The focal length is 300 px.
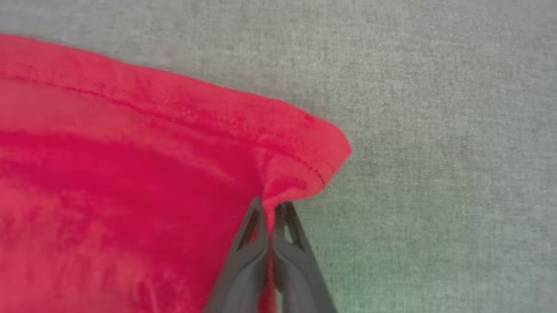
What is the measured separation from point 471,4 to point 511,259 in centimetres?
11.6

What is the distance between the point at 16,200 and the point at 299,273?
0.335 feet

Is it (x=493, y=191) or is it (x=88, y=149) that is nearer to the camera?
(x=88, y=149)

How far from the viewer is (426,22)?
135 millimetres

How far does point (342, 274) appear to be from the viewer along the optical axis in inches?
4.55

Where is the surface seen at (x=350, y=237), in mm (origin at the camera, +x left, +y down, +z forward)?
(-27, 31, 117)

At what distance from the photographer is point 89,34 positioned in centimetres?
12.1

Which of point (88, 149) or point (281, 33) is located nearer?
point (88, 149)

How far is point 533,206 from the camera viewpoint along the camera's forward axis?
13.2cm

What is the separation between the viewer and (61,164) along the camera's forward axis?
0.339 ft

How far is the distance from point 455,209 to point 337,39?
0.087m

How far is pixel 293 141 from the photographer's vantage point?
0.104 meters

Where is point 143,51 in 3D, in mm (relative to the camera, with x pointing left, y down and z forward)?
(57, -44, 122)

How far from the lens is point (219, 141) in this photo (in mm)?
109

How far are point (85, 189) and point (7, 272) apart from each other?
0.036 metres

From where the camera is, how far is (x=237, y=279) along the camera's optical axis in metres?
0.066

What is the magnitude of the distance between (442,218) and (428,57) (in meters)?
0.069

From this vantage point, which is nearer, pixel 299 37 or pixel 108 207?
pixel 108 207

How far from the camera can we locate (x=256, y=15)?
129 millimetres

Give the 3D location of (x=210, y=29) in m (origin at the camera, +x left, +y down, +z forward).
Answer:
(0.029, -0.054, 0.126)

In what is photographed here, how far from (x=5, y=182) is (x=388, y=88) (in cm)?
15.0
